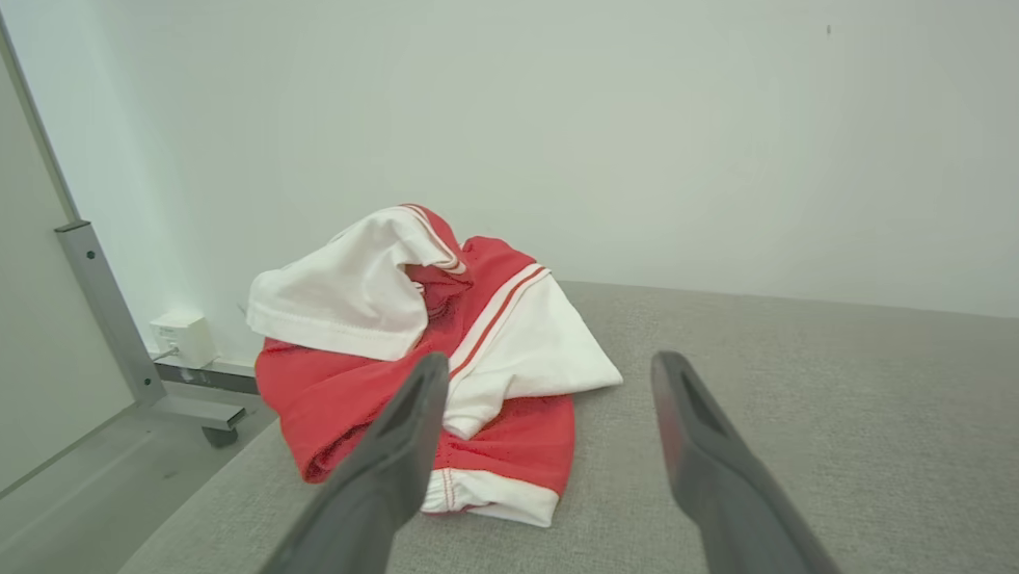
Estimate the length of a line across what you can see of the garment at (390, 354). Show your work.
Physical size ≈ 21.4 cm
Endpoints: (250, 295), (574, 432)
Size in pixels = √((574 − 250)² + (432 − 295)²) = 352 px
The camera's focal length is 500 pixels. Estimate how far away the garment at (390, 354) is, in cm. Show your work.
Distance = focal length × physical size / size in pixels = 500 × 21.4 / 352 = 30.4 cm
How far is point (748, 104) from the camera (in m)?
0.565
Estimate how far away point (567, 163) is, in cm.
63.9
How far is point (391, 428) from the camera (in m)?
0.086
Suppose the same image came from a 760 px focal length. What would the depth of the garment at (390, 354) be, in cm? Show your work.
Distance = focal length × physical size / size in pixels = 760 × 21.4 / 352 = 46.2 cm
